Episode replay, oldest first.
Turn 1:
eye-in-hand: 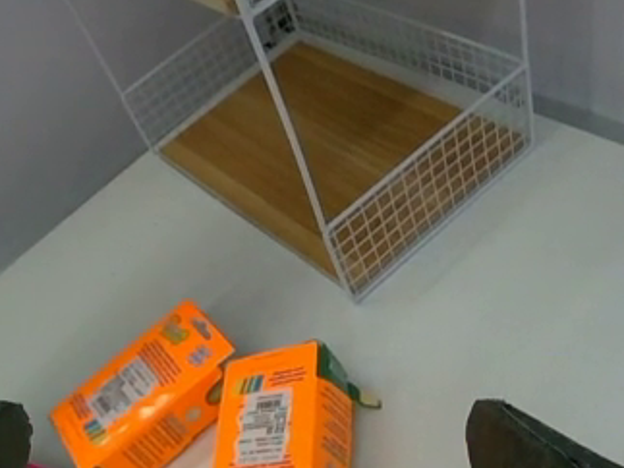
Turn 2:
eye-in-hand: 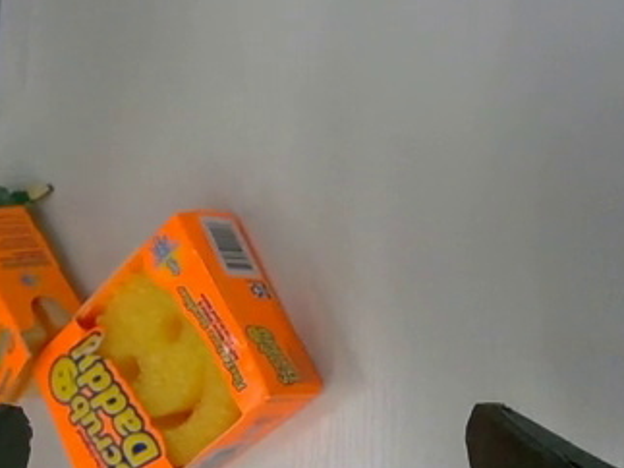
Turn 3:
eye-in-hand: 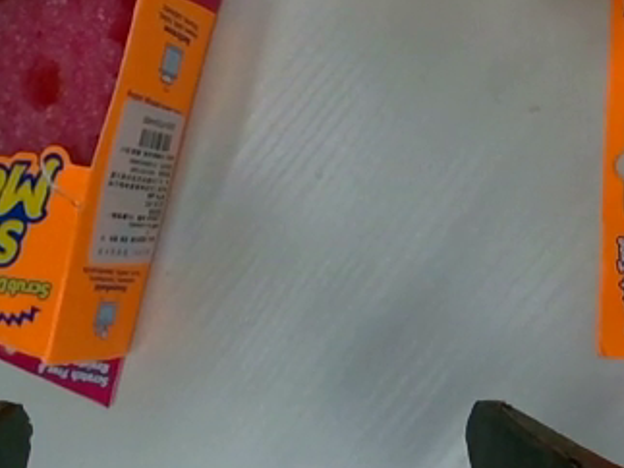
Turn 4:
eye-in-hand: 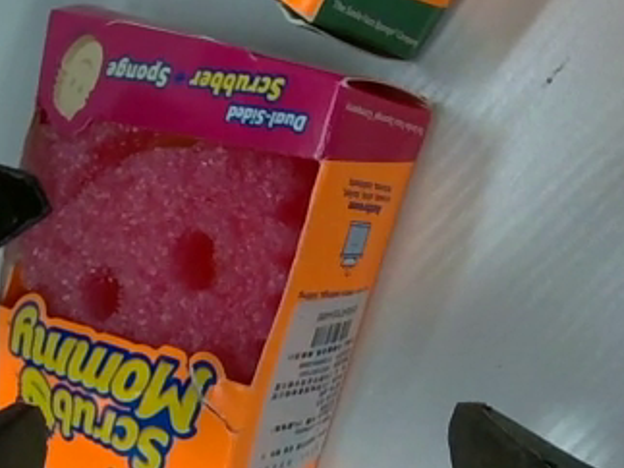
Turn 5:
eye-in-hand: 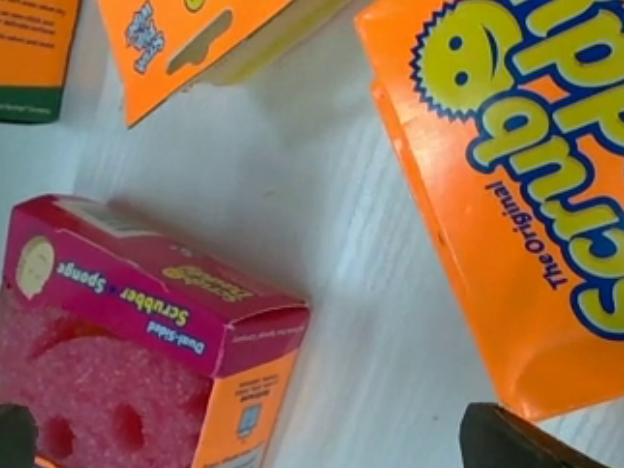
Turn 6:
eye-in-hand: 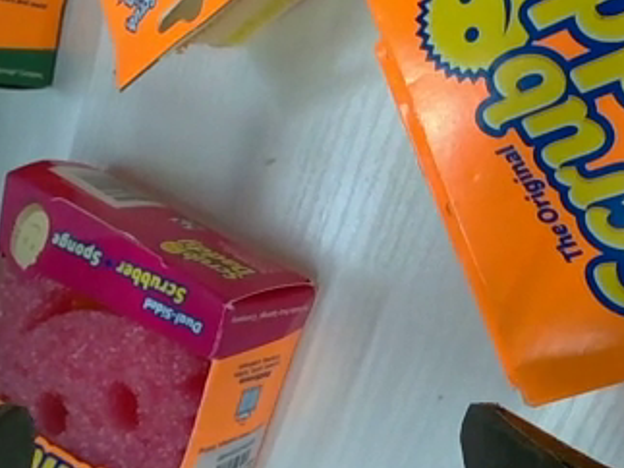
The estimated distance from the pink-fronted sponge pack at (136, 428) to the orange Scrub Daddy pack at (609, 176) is 14.6 cm.
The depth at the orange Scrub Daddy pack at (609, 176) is 14.5 cm.
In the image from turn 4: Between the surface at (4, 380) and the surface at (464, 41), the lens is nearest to the surface at (464, 41).
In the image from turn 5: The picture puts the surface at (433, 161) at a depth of 17.4 cm.
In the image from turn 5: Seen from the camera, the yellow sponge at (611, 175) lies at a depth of 15.4 cm.
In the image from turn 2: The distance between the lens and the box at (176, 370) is 35.0 cm.
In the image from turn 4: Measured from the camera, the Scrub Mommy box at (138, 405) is 18.5 cm away.
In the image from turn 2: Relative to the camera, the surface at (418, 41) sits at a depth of 34.7 cm.
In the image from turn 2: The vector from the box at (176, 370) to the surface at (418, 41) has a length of 18.4 cm.
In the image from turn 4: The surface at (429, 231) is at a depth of 19.3 cm.
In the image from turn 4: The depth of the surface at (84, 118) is 20.0 cm.
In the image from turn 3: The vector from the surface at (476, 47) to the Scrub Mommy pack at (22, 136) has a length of 13.4 cm.
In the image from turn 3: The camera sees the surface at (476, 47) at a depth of 22.0 cm.
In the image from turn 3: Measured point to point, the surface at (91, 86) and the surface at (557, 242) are 13.7 cm apart.
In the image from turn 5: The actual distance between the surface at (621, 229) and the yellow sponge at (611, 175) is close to 1.1 cm.
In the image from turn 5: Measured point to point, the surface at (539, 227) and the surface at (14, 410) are 11.1 cm apart.
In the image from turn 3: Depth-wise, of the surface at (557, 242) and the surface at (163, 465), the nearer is the surface at (557, 242).
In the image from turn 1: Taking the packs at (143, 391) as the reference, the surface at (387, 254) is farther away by 7.6 cm.
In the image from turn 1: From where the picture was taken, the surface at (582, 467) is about 10.7 cm away.
